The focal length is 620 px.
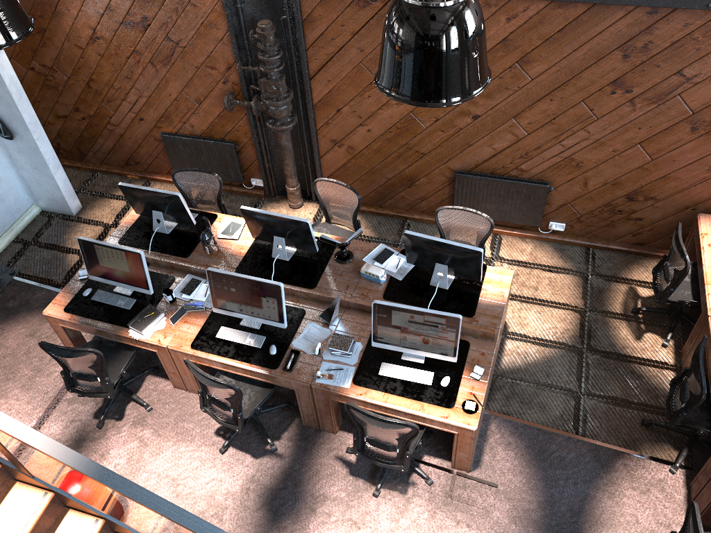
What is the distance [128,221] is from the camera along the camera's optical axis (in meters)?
6.64

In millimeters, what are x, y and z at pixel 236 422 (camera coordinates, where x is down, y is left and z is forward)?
(1312, 998, 5161)

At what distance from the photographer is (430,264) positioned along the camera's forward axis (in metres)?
5.61

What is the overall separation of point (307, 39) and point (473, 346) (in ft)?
11.4

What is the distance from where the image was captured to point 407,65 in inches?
86.8

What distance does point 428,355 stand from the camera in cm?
505

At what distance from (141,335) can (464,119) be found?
3805 millimetres

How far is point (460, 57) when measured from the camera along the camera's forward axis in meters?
2.17

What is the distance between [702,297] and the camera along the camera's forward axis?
557 cm

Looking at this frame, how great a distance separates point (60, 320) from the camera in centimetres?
579

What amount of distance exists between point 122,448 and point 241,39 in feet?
13.9

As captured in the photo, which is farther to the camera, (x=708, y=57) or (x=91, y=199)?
(x=91, y=199)

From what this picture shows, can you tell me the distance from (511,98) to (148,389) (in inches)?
179

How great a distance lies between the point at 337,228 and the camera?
679 centimetres

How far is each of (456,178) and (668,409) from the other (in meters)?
3.12

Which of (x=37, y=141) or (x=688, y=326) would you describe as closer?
(x=688, y=326)

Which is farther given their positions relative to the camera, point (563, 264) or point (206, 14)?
point (563, 264)

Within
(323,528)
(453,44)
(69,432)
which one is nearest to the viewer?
(453,44)

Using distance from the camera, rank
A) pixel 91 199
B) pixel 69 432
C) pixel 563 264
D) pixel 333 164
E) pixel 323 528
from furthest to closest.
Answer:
1. pixel 91 199
2. pixel 333 164
3. pixel 563 264
4. pixel 69 432
5. pixel 323 528

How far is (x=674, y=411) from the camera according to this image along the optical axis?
4945mm

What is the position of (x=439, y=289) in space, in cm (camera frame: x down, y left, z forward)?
(21, -77, 568)

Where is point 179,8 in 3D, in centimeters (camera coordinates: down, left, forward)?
(-268, 183, 640)

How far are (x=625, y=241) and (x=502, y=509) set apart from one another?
342cm
